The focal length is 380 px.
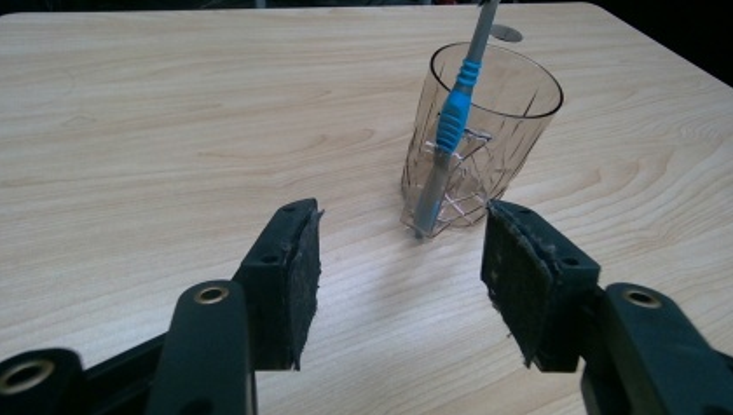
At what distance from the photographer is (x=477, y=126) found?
7.80 inches

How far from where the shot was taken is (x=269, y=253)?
0.249 feet

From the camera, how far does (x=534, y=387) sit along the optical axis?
20.6cm

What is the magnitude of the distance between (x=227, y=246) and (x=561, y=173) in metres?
0.28

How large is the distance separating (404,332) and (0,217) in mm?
248

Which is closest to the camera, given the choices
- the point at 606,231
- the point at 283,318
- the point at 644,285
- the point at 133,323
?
the point at 283,318

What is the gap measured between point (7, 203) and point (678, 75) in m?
0.70

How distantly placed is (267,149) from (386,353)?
0.577ft

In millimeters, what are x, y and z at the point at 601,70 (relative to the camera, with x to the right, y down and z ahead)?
(293, -171, 470)

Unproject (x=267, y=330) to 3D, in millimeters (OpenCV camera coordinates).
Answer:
(-20, 25, 75)

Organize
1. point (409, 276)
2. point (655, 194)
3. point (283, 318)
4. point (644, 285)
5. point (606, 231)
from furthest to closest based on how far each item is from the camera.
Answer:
point (655, 194)
point (606, 231)
point (644, 285)
point (409, 276)
point (283, 318)

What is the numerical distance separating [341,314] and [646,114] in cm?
41.6

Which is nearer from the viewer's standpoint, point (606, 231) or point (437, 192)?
point (437, 192)

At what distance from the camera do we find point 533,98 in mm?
241

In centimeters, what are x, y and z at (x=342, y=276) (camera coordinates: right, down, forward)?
(-1.5, 4.2, 23.3)

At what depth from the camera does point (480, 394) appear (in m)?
0.20

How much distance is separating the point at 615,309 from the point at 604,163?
1.122 ft

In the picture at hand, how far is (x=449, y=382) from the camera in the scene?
0.20 meters

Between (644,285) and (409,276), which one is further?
(644,285)

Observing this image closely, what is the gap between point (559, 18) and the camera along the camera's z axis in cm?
56.6

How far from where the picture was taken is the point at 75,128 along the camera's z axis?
0.28 meters

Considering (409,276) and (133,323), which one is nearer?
(133,323)

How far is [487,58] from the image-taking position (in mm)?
242
